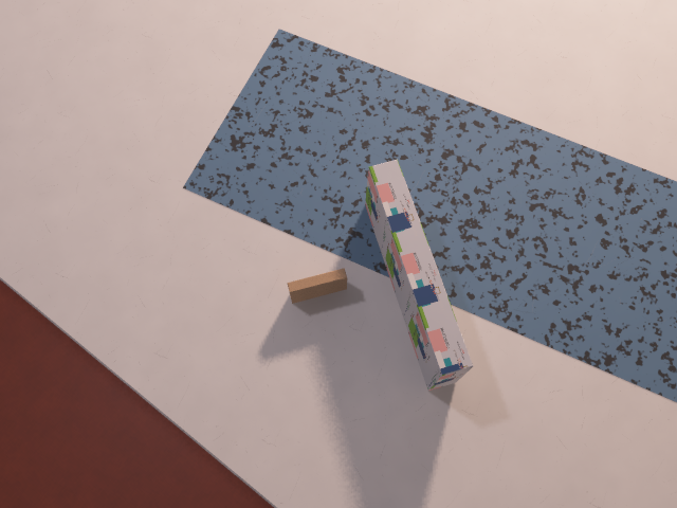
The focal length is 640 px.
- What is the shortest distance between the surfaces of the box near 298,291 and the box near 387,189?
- approx. 51 mm
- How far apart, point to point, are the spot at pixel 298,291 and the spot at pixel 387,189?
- approx. 144 mm
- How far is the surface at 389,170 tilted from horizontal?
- approx. 0°
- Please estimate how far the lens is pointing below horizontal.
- approx. 70°
